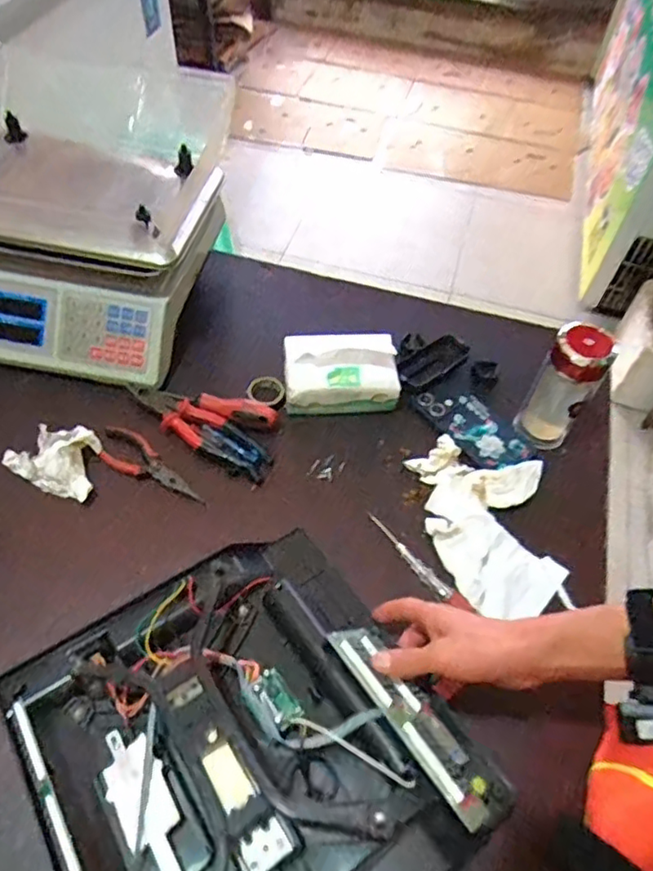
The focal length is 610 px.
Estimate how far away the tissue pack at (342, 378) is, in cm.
76.7
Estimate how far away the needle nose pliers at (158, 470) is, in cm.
70.8
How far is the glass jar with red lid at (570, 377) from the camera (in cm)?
71.3
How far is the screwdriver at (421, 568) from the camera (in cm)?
66.1
